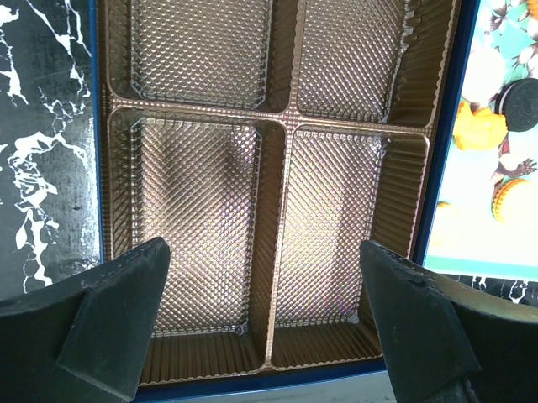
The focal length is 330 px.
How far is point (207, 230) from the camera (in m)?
0.24
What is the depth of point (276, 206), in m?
0.21
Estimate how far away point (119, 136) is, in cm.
18.8
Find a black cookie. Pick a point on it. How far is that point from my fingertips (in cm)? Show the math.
Where the fingertips would meet: at (266, 247), depth ≈ 14.9 cm
Black cookie: at (516, 104), depth ≈ 28.6 cm
Forward = object depth - fingertip depth = 28.6 - 14.9 = 13.7 cm
Right of the fingertips ≈ 21.9 cm
Down from the fingertips ≈ -10.8 cm
Distance = sqrt(forward^2 + right^2 + down^2) = sqrt(13.7^2 + 21.9^2 + (-10.8)^2) = 28.0 cm
